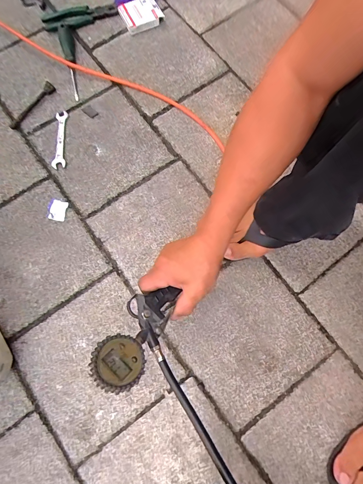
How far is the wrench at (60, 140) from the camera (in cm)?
67.2
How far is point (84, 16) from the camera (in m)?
0.752
